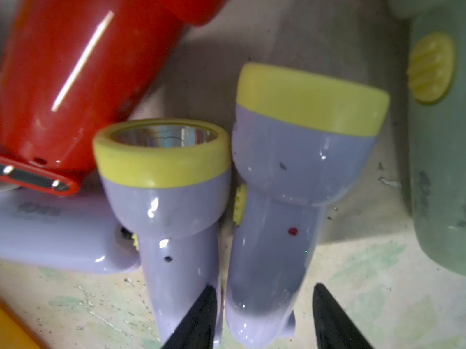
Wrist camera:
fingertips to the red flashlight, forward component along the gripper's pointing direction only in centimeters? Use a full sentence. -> Projected onto the approach axis, the distance from the fingertips to the red flashlight comes to 0.6 cm.
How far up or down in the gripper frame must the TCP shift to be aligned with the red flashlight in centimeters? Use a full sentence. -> In the gripper frame, the vertical correction needed to align with the red flashlight is 9.4 cm up.
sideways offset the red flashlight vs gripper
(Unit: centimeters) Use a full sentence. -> The horizontal offset in the image from the tool tip to the red flashlight is 5.3 cm to the left.
